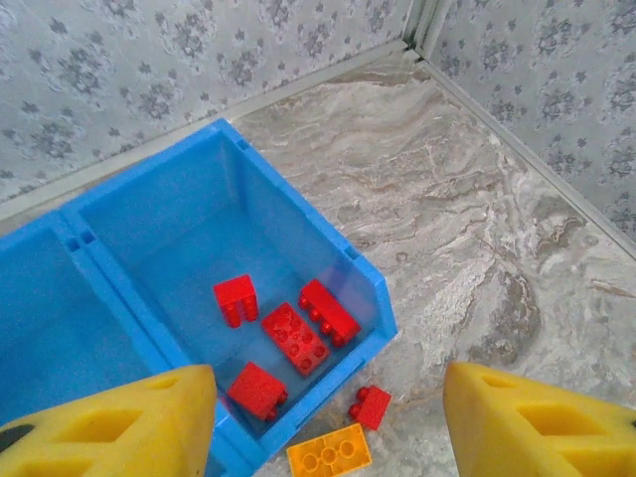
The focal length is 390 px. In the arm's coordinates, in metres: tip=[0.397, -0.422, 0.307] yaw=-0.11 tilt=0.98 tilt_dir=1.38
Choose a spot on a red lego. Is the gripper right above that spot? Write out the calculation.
Red lego: pixel (292, 335)
Where the gripper would land: (291, 443)
Error right in the picture ~ -0.004 m
Error up in the picture ~ 0.087 m
Picture right, in the arm's axes = (cos(yaw), sin(yaw)) = (cos(-0.11), sin(-0.11)) = (0.994, -0.110)
Picture up, in the arm's axes = (-sin(yaw), cos(yaw)) = (0.110, 0.994)
Move = error right * picture right + error up * picture up = -0.004 * (0.994, -0.110) + 0.087 * (0.110, 0.994) = (0.006, 0.087) m
Goal = tip + move = (0.397, -0.422) + (0.006, 0.087) = (0.403, -0.335) m
Distance to move = sqrt(0.006**2 + 0.087**2) = 0.087 m
Lined up (within 0.02 m)? 0.087 >= 0.02, so no
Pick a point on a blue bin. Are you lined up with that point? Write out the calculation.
Blue bin: pixel (204, 214)
Where the gripper would land: (291, 443)
Error right in the picture ~ -0.102 m
Error up in the picture ~ 0.215 m
Picture right, in the arm's axes = (cos(yaw), sin(yaw)) = (cos(-0.11), sin(-0.11)) = (0.994, -0.110)
Picture up, in the arm's axes = (-sin(yaw), cos(yaw)) = (0.110, 0.994)
Move = error right * picture right + error up * picture up = -0.102 * (0.994, -0.110) + 0.215 * (0.110, 0.994) = (-0.078, 0.225) m
Goal = tip + move = (0.397, -0.422) + (-0.078, 0.225) = (0.319, -0.197) m
Distance to move = sqrt((-0.078)**2 + 0.225**2) = 0.238 m
Lined up (within 0.02 m)? 0.238 >= 0.02, so no
